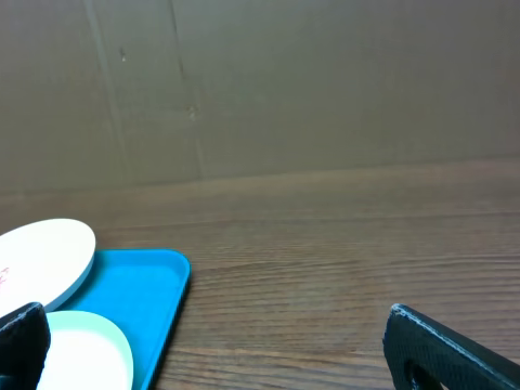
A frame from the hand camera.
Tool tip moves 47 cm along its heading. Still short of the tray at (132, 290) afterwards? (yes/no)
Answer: no
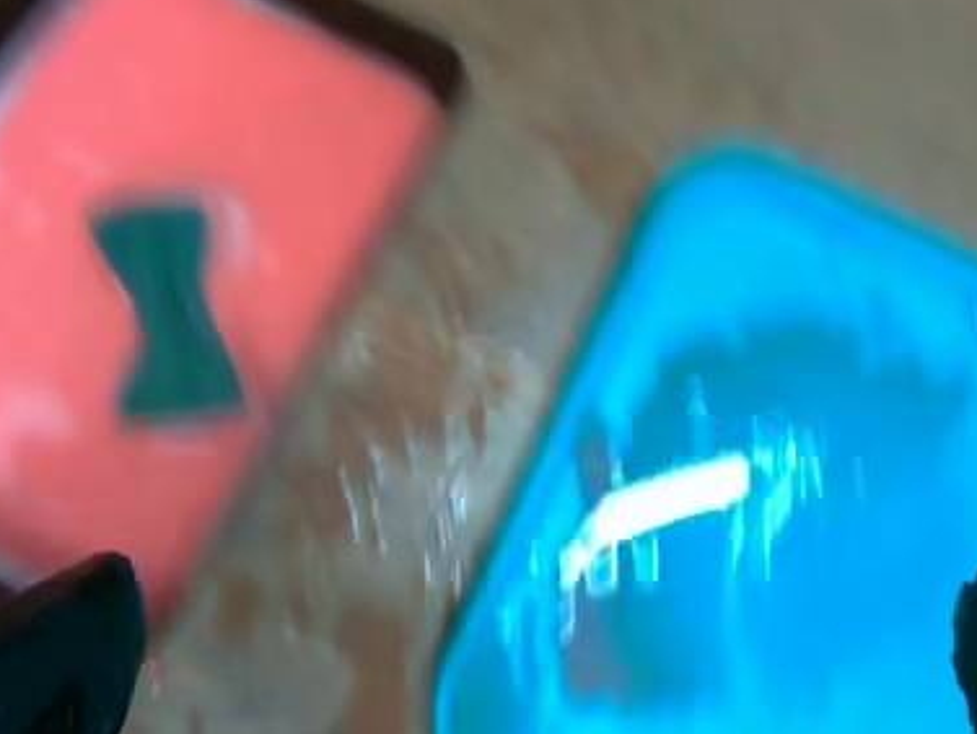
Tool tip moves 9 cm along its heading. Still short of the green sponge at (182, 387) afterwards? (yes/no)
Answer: yes
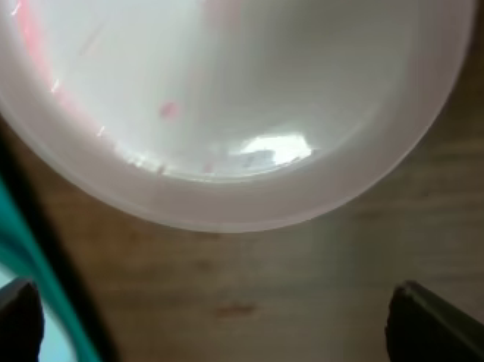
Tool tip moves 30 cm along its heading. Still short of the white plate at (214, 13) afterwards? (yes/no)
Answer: no
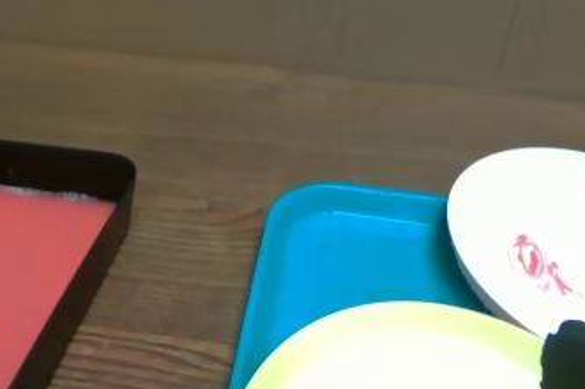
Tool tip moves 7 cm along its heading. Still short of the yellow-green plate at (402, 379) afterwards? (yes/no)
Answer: yes
